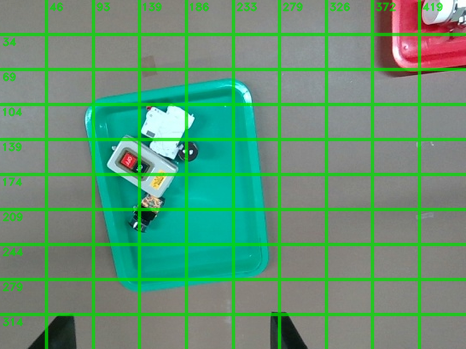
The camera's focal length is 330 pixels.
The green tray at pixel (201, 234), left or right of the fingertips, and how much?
right 0.8 in
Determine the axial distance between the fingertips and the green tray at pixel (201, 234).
16.5 in
